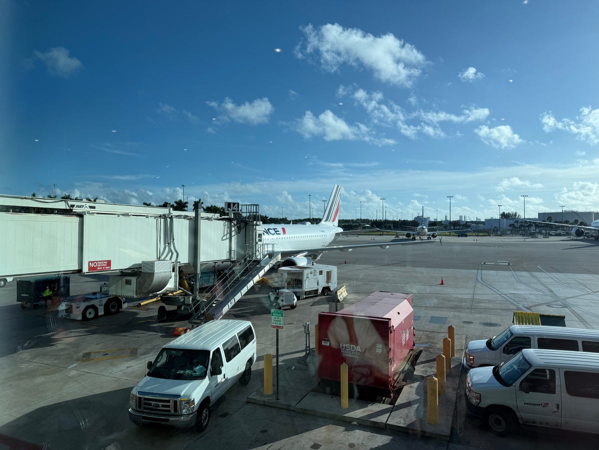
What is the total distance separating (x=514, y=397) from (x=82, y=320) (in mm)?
19171

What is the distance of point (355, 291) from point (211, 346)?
1723cm

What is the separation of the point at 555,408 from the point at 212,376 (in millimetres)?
7730

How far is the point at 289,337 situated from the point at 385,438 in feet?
25.9

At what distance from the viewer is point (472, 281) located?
2955cm

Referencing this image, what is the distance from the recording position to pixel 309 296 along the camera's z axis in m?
23.8

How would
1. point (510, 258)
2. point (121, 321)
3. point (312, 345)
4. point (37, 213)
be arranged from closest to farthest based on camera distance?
1. point (37, 213)
2. point (312, 345)
3. point (121, 321)
4. point (510, 258)

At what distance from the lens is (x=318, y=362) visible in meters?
10.7

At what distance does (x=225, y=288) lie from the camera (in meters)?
18.2

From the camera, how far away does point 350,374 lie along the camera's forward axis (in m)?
10.3

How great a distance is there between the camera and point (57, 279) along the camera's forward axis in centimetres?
2328

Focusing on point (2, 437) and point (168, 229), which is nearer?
point (2, 437)

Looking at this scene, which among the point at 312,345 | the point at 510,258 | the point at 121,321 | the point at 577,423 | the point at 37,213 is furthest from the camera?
the point at 510,258

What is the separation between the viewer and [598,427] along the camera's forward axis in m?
7.64

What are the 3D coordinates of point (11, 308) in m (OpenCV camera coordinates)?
(-16.85, 4.90, 21.73)

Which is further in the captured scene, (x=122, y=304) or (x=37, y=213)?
(x=122, y=304)

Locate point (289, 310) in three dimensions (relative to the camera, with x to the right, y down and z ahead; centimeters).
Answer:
(-57, 474, 2069)

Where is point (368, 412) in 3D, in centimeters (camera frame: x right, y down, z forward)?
(172, 466, 923)

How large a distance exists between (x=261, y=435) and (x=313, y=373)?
3.72 meters

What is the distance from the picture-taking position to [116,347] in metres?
14.6

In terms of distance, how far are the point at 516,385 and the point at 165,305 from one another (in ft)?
62.5

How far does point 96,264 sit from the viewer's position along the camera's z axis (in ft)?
43.1

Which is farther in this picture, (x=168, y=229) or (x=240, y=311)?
(x=240, y=311)
